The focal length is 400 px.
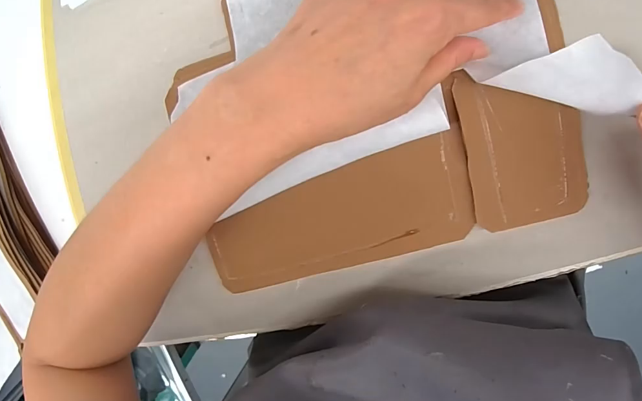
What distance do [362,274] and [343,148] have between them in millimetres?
83

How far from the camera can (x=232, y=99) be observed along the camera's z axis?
160 millimetres

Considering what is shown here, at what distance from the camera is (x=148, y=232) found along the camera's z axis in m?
0.16

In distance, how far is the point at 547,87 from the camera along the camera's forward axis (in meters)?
0.17

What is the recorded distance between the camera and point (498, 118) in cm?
20.9

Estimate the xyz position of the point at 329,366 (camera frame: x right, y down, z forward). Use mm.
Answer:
(2, 82, 186)

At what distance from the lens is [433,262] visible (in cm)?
23.8

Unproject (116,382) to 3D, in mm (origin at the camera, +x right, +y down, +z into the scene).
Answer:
(-124, 100, 192)

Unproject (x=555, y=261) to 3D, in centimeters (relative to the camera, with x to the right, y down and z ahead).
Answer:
(15.3, 3.9, 22.7)

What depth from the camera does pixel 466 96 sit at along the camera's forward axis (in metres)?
0.21

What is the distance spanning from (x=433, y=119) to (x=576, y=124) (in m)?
0.10

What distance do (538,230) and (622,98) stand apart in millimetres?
106

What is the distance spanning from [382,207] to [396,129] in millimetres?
51

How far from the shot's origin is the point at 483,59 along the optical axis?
0.20 m

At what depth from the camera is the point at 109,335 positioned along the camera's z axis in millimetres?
180

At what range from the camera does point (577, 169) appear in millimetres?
209
